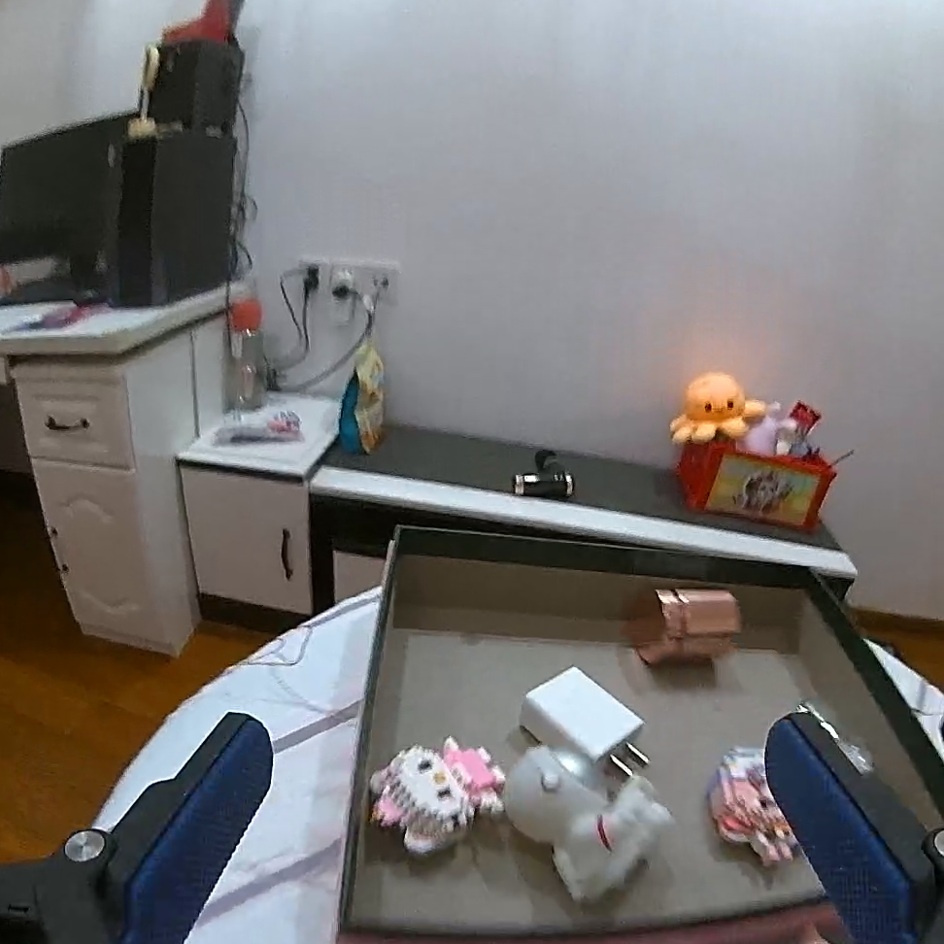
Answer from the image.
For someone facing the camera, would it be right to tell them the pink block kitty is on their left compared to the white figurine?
No
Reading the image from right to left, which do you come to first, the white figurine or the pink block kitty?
The white figurine
